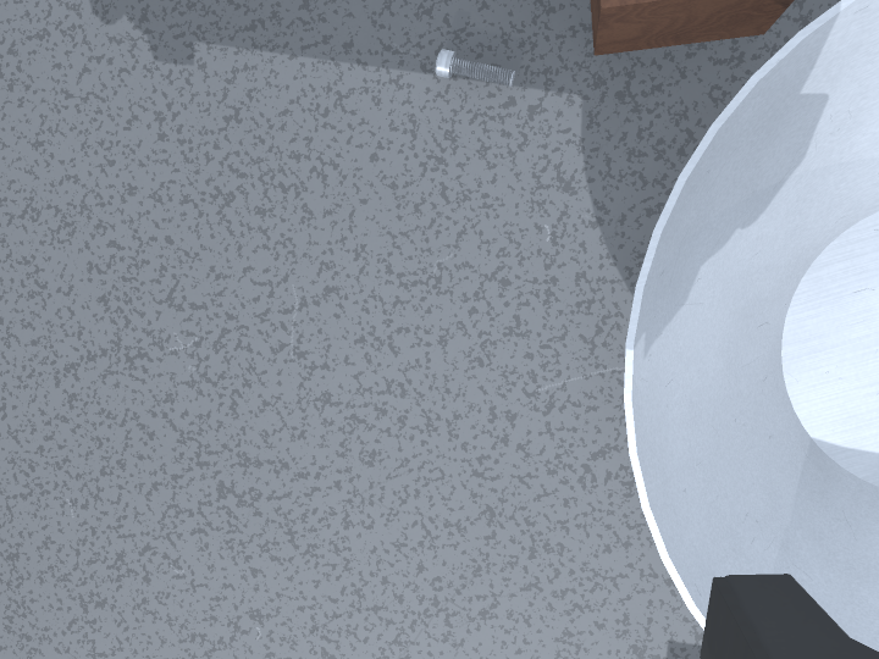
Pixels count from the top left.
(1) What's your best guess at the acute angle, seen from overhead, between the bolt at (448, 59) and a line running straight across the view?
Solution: Approx. 14°.
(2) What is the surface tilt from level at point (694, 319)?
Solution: Approx. 56°.
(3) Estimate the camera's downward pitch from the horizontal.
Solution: Approx. 80°.
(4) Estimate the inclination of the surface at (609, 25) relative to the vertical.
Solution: Approx. 0°.
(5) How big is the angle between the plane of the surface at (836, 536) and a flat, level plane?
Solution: Approx. 53°.
